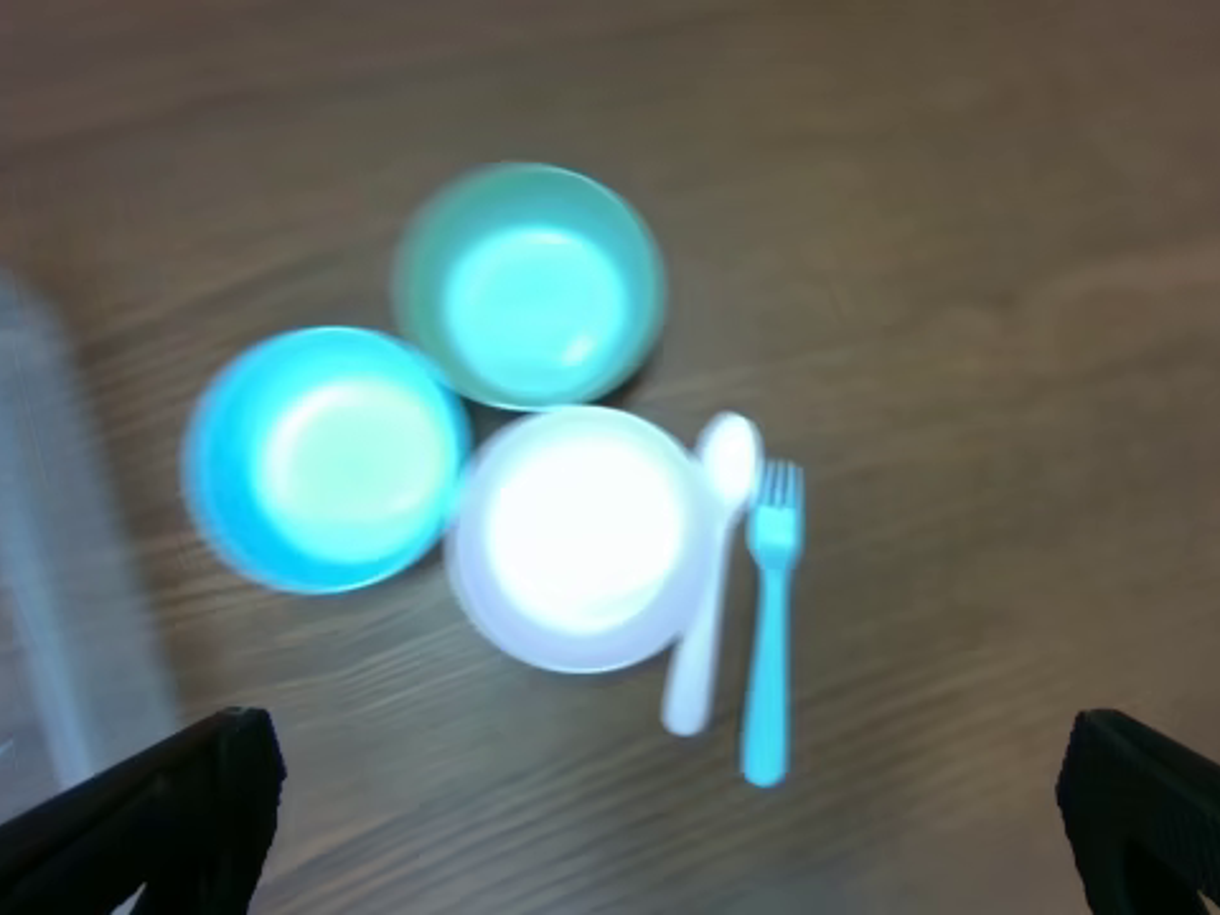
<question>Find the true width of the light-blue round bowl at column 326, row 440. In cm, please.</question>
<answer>Somewhere near 12.9 centimetres.</answer>
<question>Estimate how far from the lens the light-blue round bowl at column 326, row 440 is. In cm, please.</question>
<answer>The light-blue round bowl at column 326, row 440 sits about 41.7 centimetres away.</answer>
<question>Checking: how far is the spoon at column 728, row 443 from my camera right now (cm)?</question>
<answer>Its depth is about 42.5 centimetres.</answer>
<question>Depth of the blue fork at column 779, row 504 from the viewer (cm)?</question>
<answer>Around 42.5 centimetres.</answer>
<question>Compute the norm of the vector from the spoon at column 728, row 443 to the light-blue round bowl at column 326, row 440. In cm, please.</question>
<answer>Looks like 20.4 centimetres.</answer>
